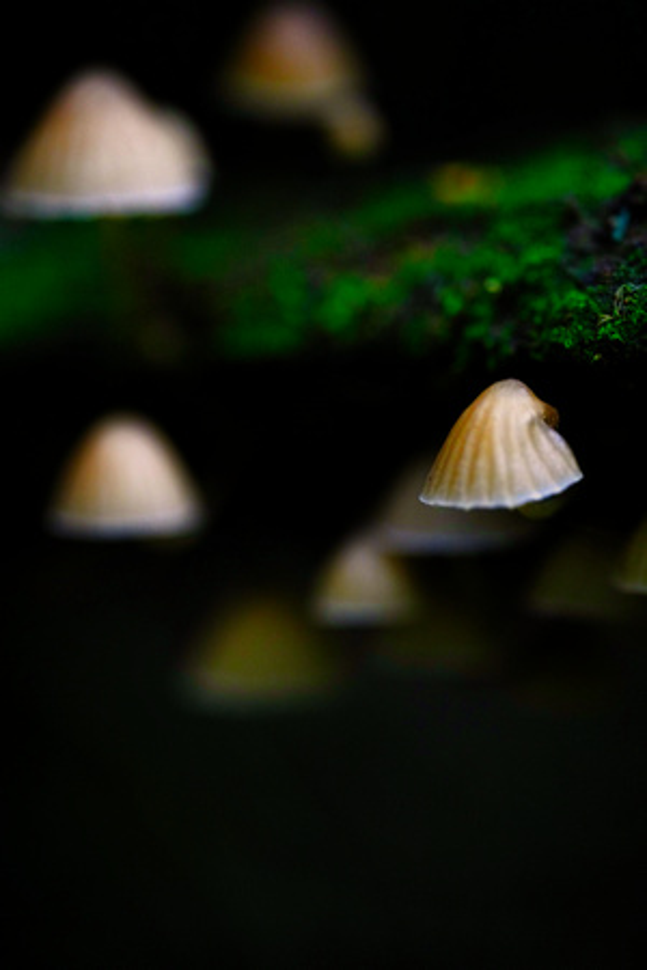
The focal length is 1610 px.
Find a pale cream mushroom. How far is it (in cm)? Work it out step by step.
Location: (501, 453)
Opposite edges: (421, 494), (555, 425)
Span in the image = √((555 − 421)² + (494 − 425)²) = 151 px
Actual span ≈ 1.1 cm
Distance from the camera = focal length × actual span / span in the image = 1610 × 1.1 / 151 = 11.7 cm
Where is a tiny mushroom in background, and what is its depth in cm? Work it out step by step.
Location: (257, 658)
Opposite edges: (184, 660), (341, 658)
Span in the image = √((341 − 184)² + (660 − 658)²) = 157 px
Actual span ≈ 1.6 cm
Distance from the camera = focal length × actual span / span in the image = 1610 × 1.6 / 157 = 16.4 cm
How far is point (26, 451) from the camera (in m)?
0.163
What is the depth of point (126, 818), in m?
0.204
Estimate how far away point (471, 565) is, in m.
0.148
